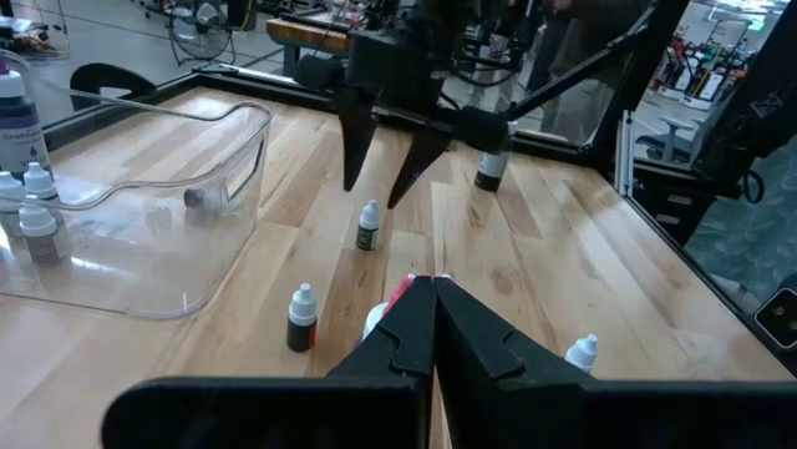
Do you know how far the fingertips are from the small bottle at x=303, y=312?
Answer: Approximately 16.1 centimetres.
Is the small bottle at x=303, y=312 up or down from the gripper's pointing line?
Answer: Down.
